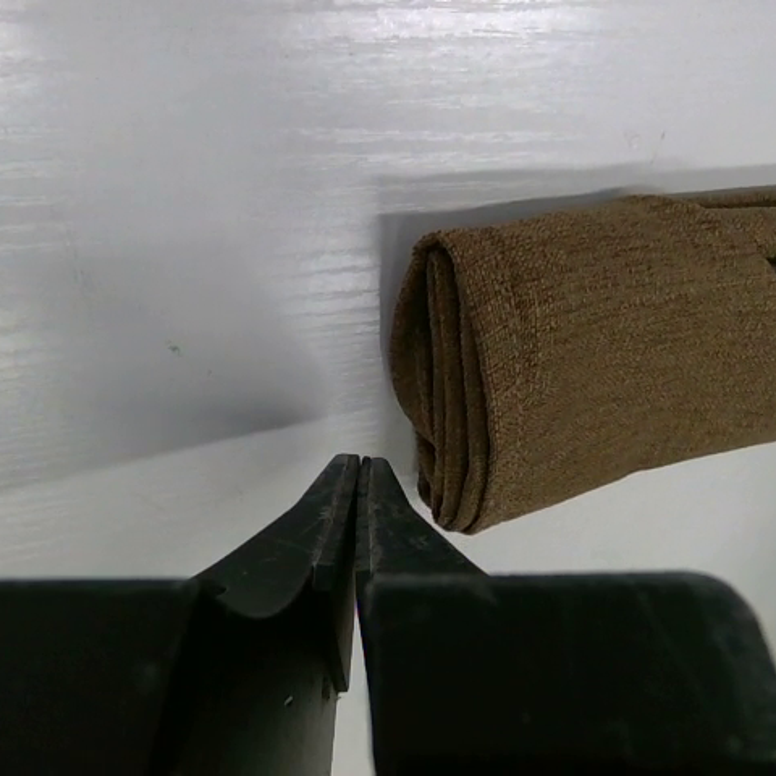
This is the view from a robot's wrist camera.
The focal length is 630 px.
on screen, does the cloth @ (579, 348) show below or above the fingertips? above
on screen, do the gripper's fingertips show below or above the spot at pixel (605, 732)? above
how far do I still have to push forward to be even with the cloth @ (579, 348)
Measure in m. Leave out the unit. 0.018
